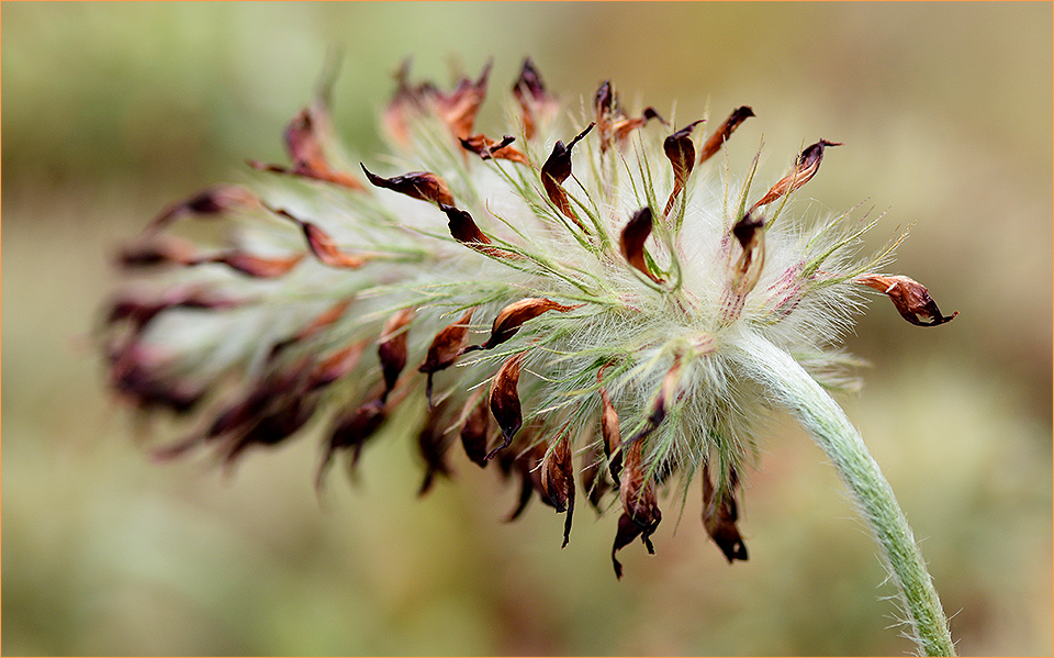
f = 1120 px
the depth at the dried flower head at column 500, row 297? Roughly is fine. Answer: Depth: 7 cm.
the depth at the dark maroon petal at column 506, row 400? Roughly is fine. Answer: Depth: 6 cm.
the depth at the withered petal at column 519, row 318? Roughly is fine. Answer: Depth: 6 cm.
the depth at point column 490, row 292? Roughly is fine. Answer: Depth: 7 cm.
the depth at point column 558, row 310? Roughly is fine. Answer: Depth: 6 cm.
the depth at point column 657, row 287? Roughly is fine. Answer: Depth: 6 cm.
